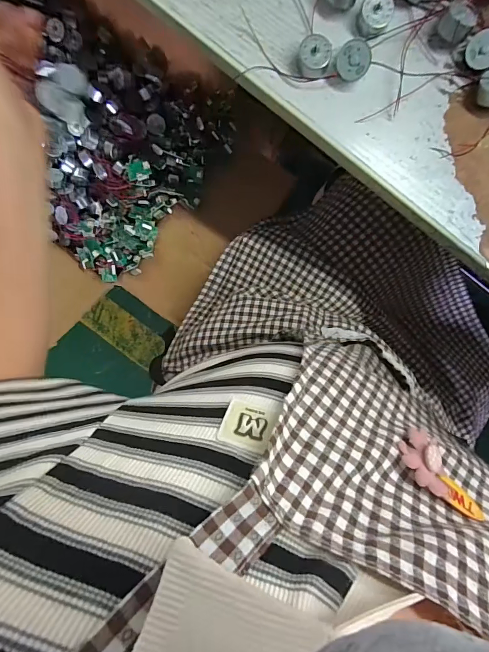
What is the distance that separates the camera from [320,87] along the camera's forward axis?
28.4cm

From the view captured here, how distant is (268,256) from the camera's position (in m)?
0.442

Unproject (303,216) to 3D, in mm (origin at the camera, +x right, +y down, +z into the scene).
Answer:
(81, -149, 502)

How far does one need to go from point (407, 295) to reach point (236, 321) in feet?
0.807

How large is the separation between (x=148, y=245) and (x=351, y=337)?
0.953 feet

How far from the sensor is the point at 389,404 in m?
0.234

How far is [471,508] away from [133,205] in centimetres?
49.0

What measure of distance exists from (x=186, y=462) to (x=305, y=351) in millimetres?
106

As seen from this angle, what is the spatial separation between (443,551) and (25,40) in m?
0.439

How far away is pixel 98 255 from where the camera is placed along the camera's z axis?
498 mm

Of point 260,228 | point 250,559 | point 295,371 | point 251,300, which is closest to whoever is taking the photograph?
point 250,559

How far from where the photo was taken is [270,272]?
44.6cm

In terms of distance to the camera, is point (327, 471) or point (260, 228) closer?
point (327, 471)

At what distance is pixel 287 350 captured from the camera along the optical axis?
0.240 metres

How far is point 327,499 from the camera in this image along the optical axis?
17.0 centimetres

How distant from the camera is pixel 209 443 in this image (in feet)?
0.582

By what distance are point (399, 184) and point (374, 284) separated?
165 mm

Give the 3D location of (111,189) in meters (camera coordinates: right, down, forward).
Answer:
(-0.181, -0.185, 0.506)

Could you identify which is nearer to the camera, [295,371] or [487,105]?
[295,371]

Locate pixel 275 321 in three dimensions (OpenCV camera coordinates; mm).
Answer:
(33, -4, 388)

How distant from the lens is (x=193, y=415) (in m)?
0.197

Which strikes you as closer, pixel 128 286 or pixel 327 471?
pixel 327 471

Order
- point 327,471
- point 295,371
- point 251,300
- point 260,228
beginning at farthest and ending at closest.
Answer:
point 260,228, point 251,300, point 295,371, point 327,471
